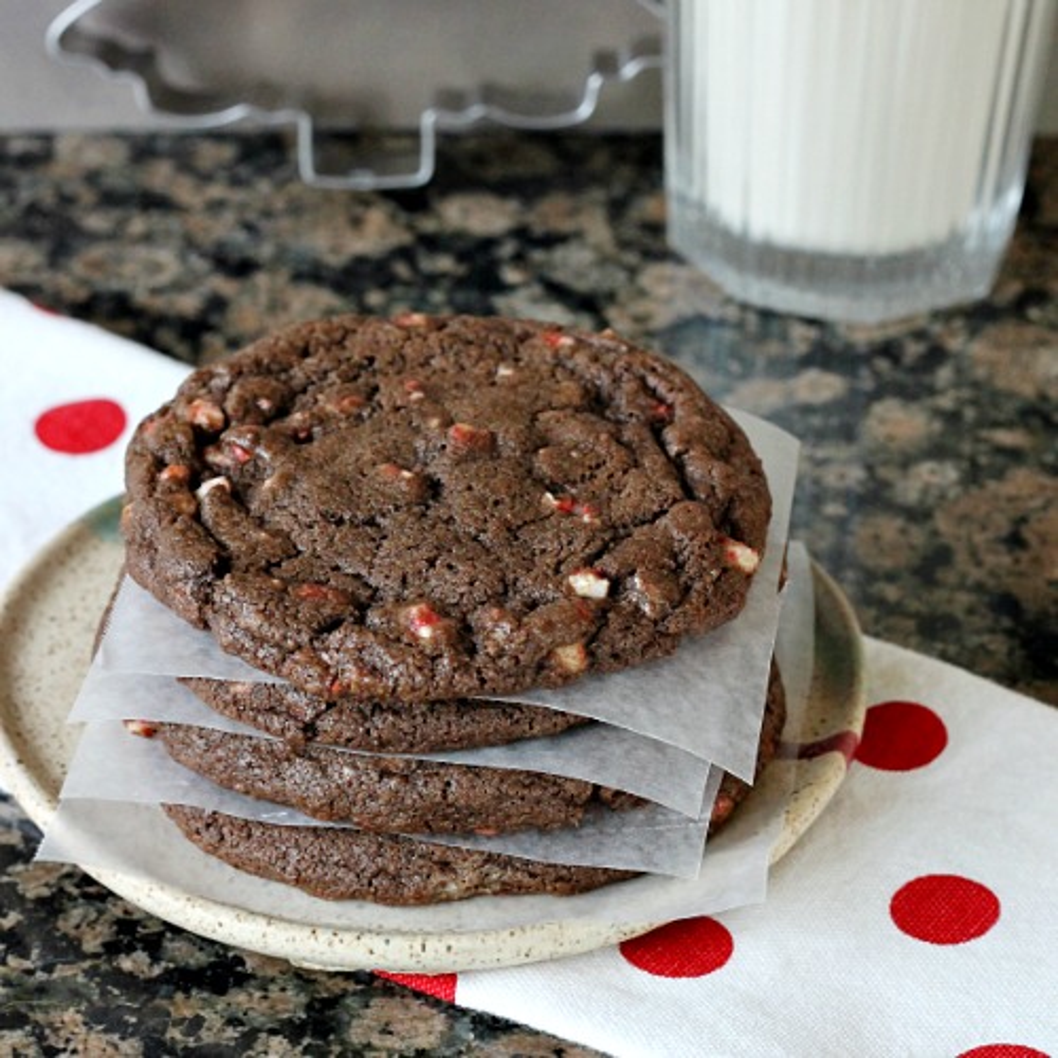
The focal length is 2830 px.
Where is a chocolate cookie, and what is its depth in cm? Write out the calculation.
Position in the image: (441, 506)
Edge pixels: (130, 506), (764, 506)
Apparent span = 764 - 130 = 634 px
Physical span ≈ 10.3 cm
Distance from the camera = focal length × physical span / apparent span = 2830 × 10.3 / 634 = 46.0 cm
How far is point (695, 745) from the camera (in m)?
0.439
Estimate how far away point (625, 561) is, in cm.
44.8
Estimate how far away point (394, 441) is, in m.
0.470
